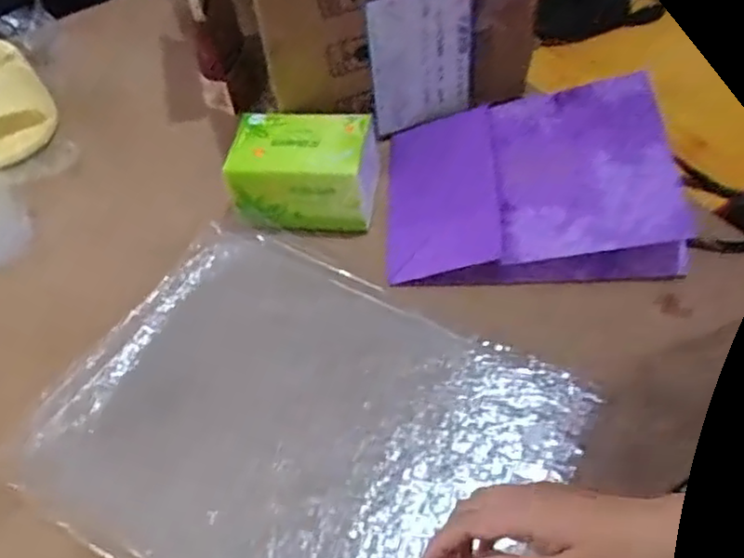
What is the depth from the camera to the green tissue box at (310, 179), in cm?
70.0
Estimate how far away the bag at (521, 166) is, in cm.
69.6
